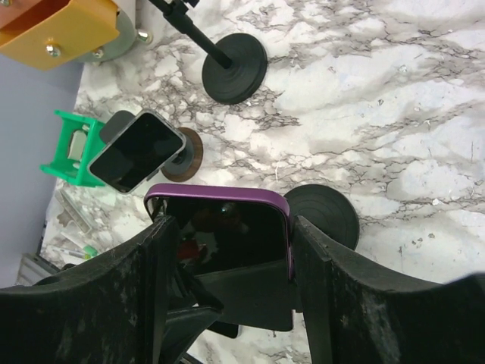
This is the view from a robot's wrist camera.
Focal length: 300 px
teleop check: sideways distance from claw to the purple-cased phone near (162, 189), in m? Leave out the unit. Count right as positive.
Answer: -0.034
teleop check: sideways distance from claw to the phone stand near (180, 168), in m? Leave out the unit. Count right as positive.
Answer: -0.099
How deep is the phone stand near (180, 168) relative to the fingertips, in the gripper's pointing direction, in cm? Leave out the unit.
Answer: 25.7
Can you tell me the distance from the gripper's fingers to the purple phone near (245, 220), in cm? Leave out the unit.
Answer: 1.5
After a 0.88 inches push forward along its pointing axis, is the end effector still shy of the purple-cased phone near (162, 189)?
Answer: Nope
